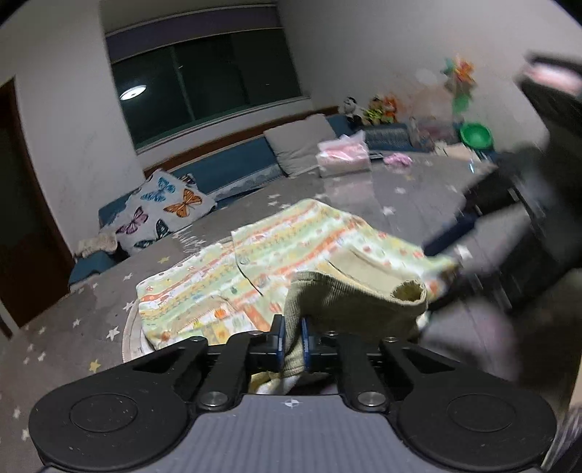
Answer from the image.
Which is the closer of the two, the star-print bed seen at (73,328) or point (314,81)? the star-print bed seen at (73,328)
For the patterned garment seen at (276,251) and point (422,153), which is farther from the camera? point (422,153)
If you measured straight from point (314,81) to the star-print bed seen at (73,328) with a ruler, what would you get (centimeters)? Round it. about 319 cm
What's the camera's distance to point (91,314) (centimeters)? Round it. about 36 cm
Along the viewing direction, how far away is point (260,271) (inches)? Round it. about 13 in
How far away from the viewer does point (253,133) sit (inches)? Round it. about 91 in
